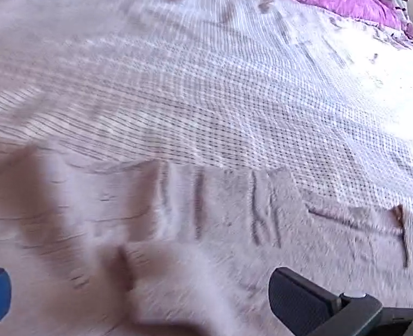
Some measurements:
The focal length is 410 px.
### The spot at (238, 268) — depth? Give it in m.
0.265 m.

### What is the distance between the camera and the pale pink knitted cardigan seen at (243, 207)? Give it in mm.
312 mm.

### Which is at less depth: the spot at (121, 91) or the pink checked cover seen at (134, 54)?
The spot at (121, 91).

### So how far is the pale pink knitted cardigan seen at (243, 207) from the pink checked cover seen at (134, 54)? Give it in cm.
26.3 cm.

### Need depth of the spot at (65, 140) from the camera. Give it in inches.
11.8 in.

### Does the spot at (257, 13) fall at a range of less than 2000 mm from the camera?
Yes.

